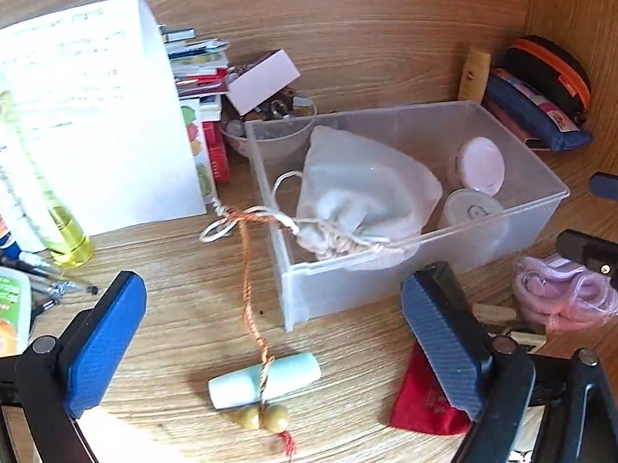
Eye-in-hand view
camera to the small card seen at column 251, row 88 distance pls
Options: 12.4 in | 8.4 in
12.4 in
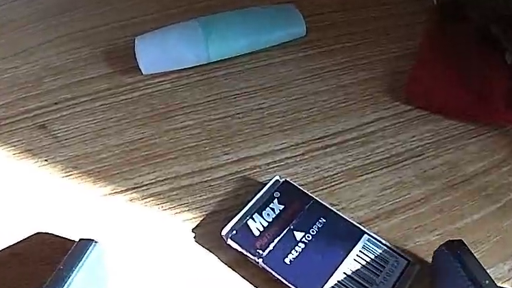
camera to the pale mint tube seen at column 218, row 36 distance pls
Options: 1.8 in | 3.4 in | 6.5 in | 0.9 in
6.5 in
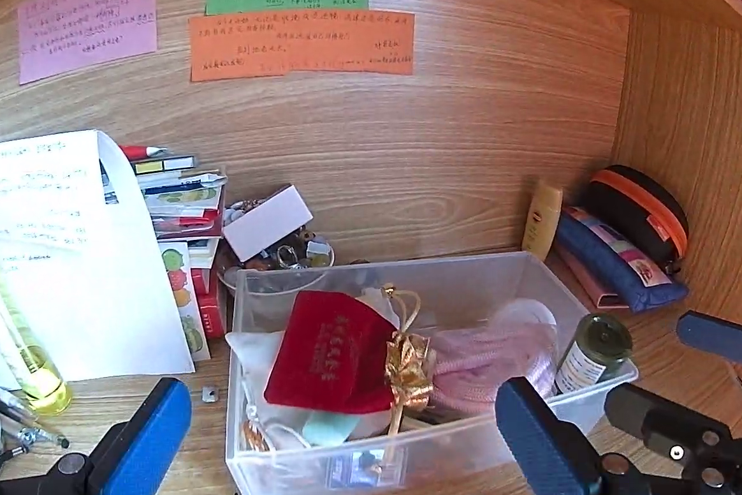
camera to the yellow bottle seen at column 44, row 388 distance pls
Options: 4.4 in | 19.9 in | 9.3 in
9.3 in
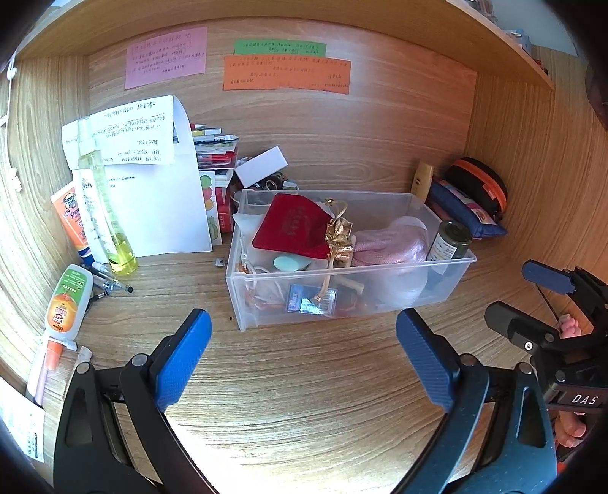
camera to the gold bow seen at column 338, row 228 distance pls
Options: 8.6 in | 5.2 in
8.6 in
